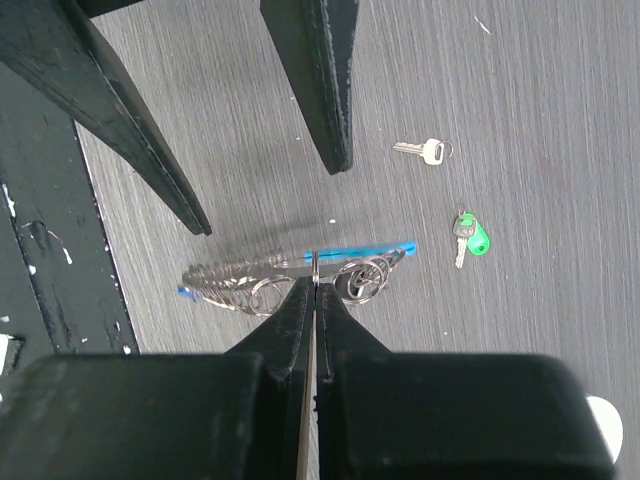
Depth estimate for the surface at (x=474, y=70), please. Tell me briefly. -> It's about 14.9 inches away.
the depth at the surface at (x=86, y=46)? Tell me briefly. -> It's about 3.3 inches away.
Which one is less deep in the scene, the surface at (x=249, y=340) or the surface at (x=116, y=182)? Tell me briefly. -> The surface at (x=249, y=340) is nearer.
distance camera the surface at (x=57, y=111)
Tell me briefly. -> 11.6 inches, roughly.
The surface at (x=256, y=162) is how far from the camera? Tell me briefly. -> It's roughly 13.3 inches from the lens.
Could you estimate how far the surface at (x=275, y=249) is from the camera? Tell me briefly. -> It's roughly 13.9 inches from the lens.
